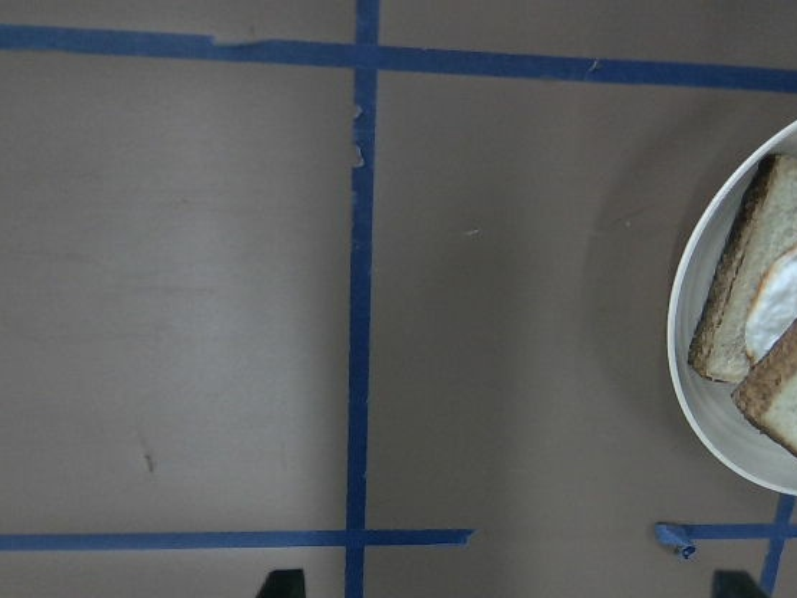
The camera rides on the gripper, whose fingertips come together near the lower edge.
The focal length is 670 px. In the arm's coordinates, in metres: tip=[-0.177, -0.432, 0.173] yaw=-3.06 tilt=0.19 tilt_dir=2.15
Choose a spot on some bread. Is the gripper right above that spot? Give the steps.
Bread: at (790, 201)
Spot straight below the gripper: (445, 365)
Error right in the image ≈ 0.157 m
Error up in the image ≈ 0.076 m
Image right, in the arm's axes = (cos(yaw), sin(yaw)) = (cos(-3.06), sin(-3.06)) = (-0.997, -0.082)
Image up, in the arm's axes = (-sin(yaw), cos(yaw)) = (0.082, -0.997)
Move = error right × image right + error up × image up = 0.157 × (-0.997, -0.082) + 0.076 × (0.082, -0.997) = (-0.150, -0.089) m
Goal = tip + move = (-0.177, -0.432) + (-0.150, -0.089) = (-0.327, -0.521) m
Length of the move = √((-0.150)² + (-0.089)²) = 0.174 m
Lined up (within 0.02 m)? 0.174 ≥ 0.02, so no
